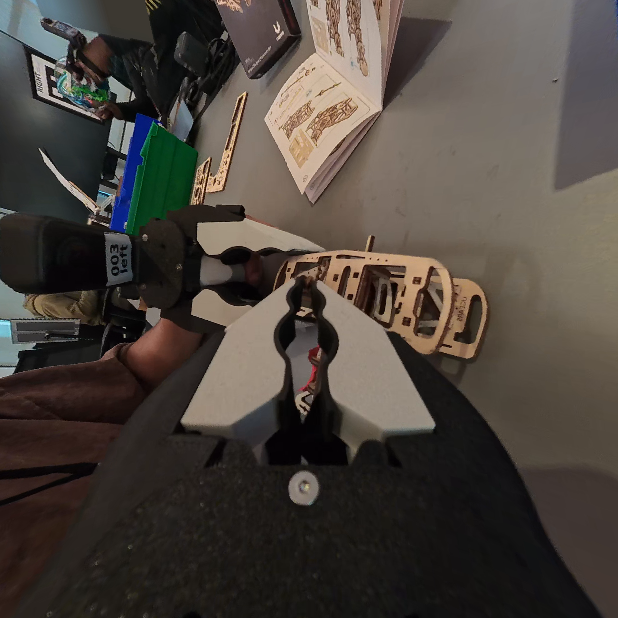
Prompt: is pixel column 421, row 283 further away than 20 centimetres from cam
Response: No

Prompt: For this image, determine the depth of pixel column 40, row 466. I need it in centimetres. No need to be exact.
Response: 28 centimetres, roughly.

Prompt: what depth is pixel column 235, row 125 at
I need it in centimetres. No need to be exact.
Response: It's 46 centimetres away.

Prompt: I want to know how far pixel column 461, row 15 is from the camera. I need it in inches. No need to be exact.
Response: 6 inches.

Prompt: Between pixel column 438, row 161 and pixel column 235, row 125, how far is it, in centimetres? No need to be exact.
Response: About 44 centimetres.

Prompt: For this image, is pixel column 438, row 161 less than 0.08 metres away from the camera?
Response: No

